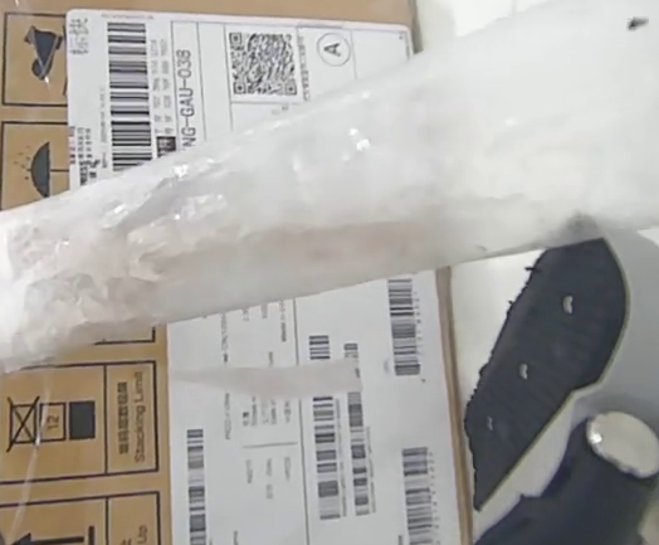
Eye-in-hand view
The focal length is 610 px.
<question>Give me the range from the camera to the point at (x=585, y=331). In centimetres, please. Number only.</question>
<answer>8.6</answer>
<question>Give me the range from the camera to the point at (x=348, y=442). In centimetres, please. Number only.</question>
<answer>19.7</answer>
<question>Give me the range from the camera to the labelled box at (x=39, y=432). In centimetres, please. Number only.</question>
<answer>16.4</answer>
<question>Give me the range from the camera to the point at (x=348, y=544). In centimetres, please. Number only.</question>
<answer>19.5</answer>
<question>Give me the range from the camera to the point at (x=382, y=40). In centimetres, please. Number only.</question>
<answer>21.3</answer>
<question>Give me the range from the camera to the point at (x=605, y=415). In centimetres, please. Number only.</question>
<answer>7.8</answer>
